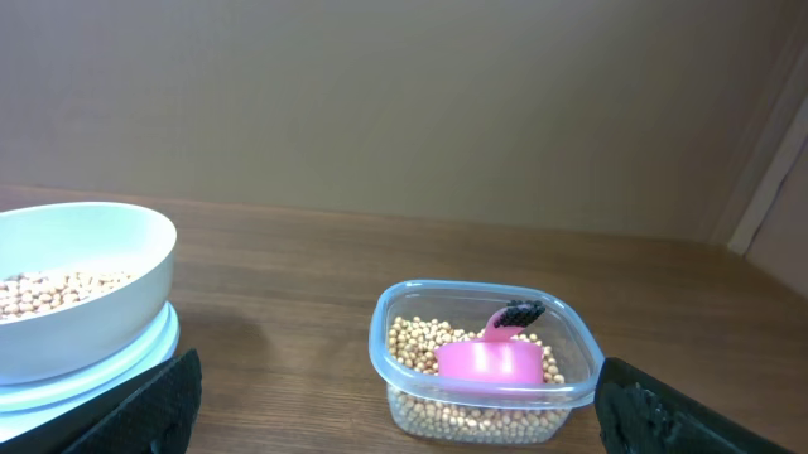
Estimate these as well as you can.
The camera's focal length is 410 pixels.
In the left-right direction, how far is the pink scoop near column 493, row 361 from the fingers? Round it.
Answer:
right: 6 centimetres
Given the gripper's current pointing direction, how far ahead of the fingertips is the pink scoop near column 493, row 361? Round it.
Answer:
approx. 13 centimetres
